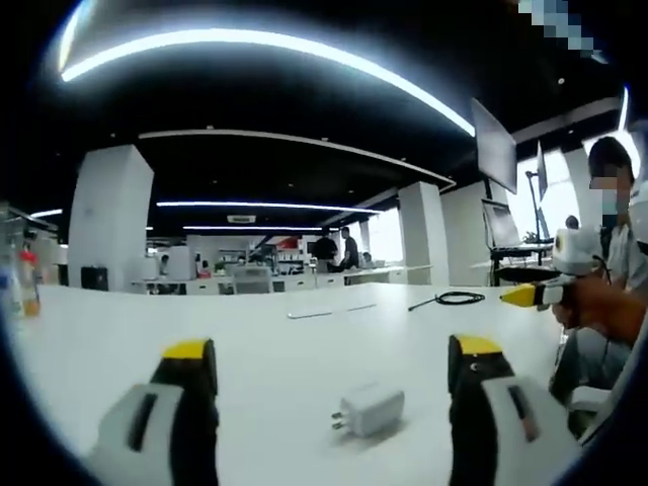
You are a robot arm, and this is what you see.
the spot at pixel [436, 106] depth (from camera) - 1.9 m.
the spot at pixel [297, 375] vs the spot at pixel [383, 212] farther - The spot at pixel [383, 212].
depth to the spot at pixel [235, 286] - 2.1 m.
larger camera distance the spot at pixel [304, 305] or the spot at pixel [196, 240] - The spot at pixel [196, 240].
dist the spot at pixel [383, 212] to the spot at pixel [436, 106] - 4.5 m.
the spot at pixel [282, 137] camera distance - 2.7 m.
